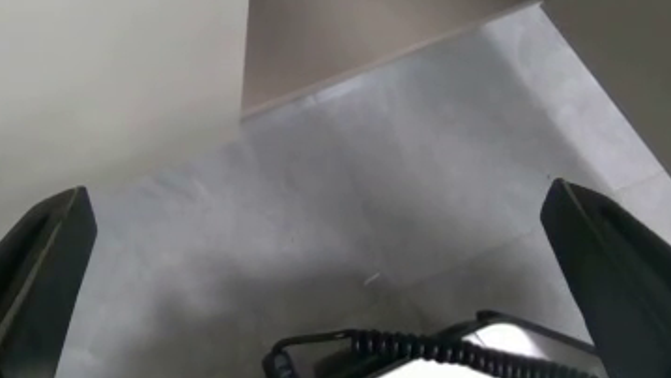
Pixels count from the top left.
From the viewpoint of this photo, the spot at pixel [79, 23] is 31.7 centimetres away.
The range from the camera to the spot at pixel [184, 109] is 51.1 centimetres.
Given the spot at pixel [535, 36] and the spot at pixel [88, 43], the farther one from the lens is the spot at pixel [535, 36].
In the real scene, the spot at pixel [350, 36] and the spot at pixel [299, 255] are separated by 26.3 centimetres, point to point.
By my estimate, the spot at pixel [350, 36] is 70.0 centimetres from the camera.
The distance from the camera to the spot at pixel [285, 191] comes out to 76.2 centimetres.
